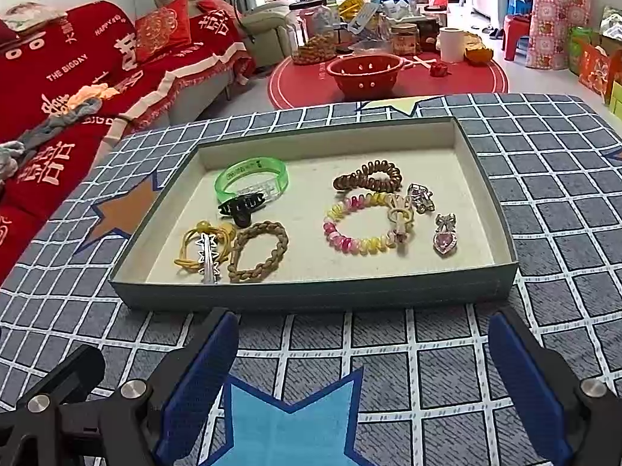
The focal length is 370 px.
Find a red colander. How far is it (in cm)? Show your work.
Position in the image: (363, 75)
Opposite edges: (333, 78), (397, 75)
Size in pixels = sqrt((397 - 333)**2 + (78 - 75)**2) = 64 px
Physical size ~ 14.4 cm
Depth = focal length * physical size / size in pixels = 370 * 14.4 / 64 = 83.2 cm
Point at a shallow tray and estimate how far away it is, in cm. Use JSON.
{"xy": [433, 154], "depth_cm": 37.9}
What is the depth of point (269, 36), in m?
2.287
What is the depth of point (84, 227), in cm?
35.6
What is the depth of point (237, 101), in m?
2.231
